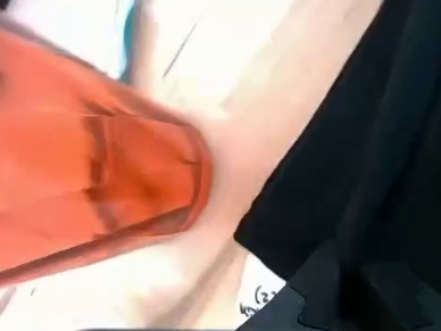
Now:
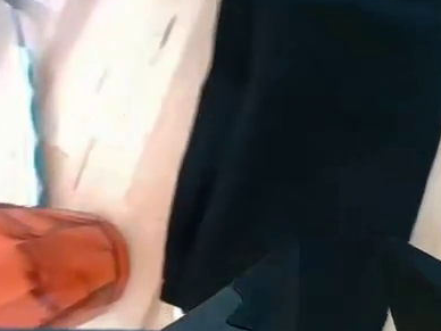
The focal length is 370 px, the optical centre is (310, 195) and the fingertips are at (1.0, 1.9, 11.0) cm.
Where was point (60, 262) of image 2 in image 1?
[131, 161]
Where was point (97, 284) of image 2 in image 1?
[167, 206]
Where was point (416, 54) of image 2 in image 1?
out of view
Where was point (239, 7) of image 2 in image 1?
out of view
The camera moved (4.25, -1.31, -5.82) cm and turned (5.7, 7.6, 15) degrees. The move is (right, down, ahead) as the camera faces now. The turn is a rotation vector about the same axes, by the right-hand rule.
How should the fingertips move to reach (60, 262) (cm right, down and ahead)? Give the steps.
Match in image 1: (131, 161)
Lens distortion: small
Without the rotation = (131, 161) rotated by (-5.7, -7.6, -15) degrees = (68, 254)
Parallax in x = 68 - 60 = 8 px, too small to triangulate
Estimated depth ≈ 16.3 cm
Right of the camera = (x - centre x) * depth / focal length = (60 - 310) * 16.3 / 370 = -11.0 cm
Down from the camera = (y - centre y) * depth / focal length = (262 - 195) * 16.3 / 370 = 3.0 cm
Offset = (right, down, depth) - fingertips = (-11.0, 3.0, 16.3) - (1.0, 1.9, 11.0) = (-12.0, 1.1, 5.3) cm
Would the fingertips close on that exact spot? no
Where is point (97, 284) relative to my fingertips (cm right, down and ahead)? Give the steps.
Match in image 1: (167, 206)
Lens distortion: small, but the point shifts too little to triangulate reliably
Estimated depth ≈ 18.6 cm
Right of the camera ≈ -10.8 cm
Down from the camera ≈ 4.6 cm
Offset = (right, down, depth) - fingertips = (-10.8, 4.6, 18.6) - (1.0, 1.9, 11.0) = (-11.8, 2.7, 7.6) cm
Would the fingertips close on that exact spot? no
